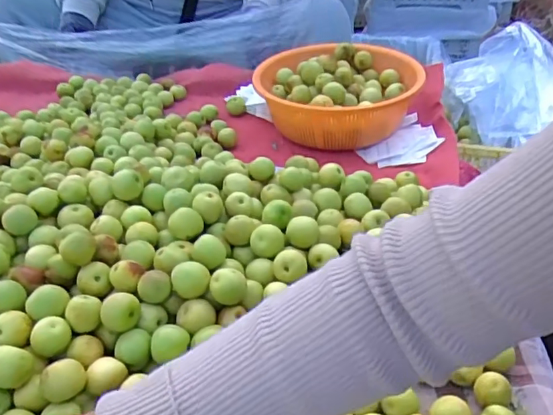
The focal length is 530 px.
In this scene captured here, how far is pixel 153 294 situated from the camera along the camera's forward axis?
48.2cm

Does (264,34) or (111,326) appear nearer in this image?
(111,326)

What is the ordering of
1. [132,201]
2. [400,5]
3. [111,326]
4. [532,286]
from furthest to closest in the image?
[400,5], [132,201], [111,326], [532,286]

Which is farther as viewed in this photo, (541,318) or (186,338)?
(186,338)

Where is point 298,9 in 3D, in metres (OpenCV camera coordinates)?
(0.044, -0.403, 1.068)

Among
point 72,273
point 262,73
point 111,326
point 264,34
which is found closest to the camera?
point 111,326

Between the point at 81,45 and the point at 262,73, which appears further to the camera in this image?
the point at 81,45

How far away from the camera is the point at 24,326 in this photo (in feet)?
1.455

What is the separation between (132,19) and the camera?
5.127 ft

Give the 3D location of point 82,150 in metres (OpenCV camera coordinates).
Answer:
(-0.272, -0.080, 0.735)

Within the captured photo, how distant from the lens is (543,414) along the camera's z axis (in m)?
0.425

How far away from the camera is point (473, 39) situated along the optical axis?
2.128 m

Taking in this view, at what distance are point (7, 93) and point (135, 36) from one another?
321mm

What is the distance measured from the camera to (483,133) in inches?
47.00

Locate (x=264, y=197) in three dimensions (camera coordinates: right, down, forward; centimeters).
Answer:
(-1.5, -1.2, 62.5)

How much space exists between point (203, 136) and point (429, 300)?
0.634 meters

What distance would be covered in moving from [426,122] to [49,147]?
1.936ft

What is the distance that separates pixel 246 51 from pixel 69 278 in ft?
2.438

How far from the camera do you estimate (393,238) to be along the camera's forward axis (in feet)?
0.979

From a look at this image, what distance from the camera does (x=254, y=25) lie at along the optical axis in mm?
1075

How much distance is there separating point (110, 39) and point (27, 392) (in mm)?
981

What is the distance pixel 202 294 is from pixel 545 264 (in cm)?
31.7

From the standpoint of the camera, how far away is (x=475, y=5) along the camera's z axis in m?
2.035
